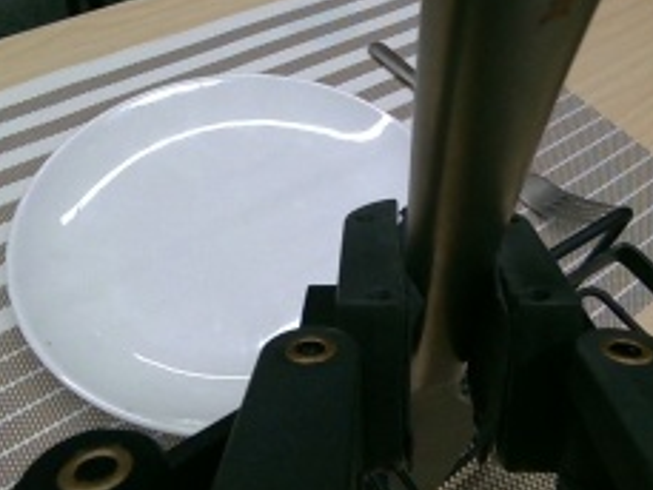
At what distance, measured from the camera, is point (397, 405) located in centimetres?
8.0

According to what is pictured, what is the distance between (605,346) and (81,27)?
1.303ft

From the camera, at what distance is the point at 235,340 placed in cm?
26.3

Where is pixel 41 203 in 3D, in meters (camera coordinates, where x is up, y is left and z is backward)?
(0.019, 0.128, -0.289)

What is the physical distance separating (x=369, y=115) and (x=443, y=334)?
251 millimetres

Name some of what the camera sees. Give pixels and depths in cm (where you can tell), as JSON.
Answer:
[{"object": "long flat metal utensil handle", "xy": [491, 98]}, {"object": "round white plate", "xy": [209, 226], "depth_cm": 29.6}]

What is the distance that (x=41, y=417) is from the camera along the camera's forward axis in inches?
9.75

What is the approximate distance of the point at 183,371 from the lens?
0.253m

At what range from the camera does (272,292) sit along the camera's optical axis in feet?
0.908

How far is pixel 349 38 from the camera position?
15.51 inches

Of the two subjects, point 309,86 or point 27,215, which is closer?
point 27,215

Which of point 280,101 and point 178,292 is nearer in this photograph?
point 178,292

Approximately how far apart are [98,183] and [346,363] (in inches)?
10.41

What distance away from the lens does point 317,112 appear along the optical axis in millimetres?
334

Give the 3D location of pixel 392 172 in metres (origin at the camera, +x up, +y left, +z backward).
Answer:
(0.037, -0.034, -0.315)

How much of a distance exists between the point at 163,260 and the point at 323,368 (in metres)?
0.229

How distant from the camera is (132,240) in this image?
0.291 metres

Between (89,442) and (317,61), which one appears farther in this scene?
(317,61)
